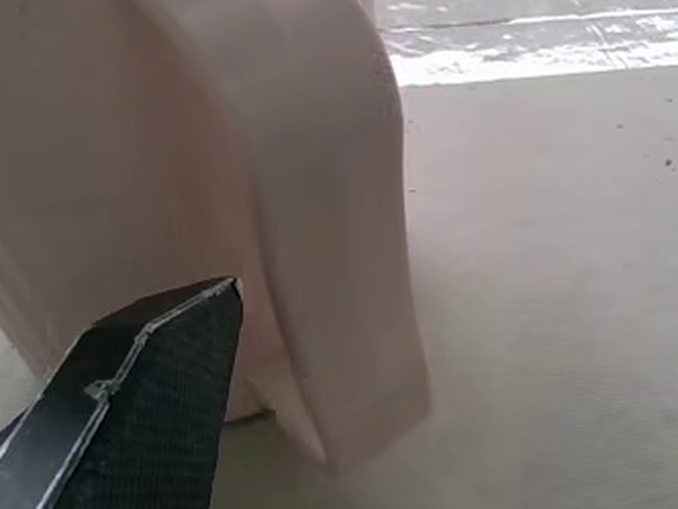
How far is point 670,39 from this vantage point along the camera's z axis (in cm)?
22.0

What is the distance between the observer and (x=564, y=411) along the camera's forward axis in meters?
0.136

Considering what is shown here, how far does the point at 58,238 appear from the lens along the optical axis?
0.363 ft

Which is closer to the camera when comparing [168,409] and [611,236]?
[168,409]

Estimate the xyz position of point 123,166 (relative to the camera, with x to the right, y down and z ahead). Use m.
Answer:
(-0.027, -0.011, 0.103)

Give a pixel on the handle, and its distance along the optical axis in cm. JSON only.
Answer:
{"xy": [307, 176], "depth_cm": 8.9}

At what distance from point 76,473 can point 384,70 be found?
5.2cm

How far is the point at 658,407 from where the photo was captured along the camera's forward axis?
0.437 ft

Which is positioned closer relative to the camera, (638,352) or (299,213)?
(299,213)

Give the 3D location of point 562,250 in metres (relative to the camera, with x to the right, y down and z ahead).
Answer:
(0.047, -0.001, 0.164)

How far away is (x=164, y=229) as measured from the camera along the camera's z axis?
110 mm

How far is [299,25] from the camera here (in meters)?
0.081

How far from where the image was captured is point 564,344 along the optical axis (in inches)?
5.76

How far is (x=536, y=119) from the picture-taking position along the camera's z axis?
20.1cm

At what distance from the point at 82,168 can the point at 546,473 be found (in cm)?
8.4

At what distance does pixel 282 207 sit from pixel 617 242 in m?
0.098

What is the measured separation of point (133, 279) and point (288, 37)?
46 mm

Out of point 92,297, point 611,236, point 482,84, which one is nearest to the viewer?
point 92,297
